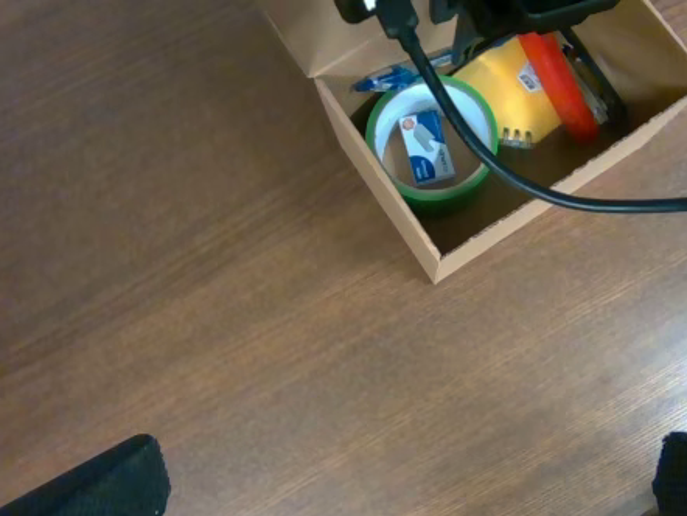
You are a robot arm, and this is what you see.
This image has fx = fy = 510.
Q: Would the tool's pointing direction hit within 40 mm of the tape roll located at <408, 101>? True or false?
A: True
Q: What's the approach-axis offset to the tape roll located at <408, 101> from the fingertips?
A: 307 mm
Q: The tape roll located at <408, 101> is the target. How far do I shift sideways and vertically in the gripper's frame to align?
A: Left: 7 mm / up: 29 mm
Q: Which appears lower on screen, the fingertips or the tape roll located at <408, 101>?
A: The fingertips
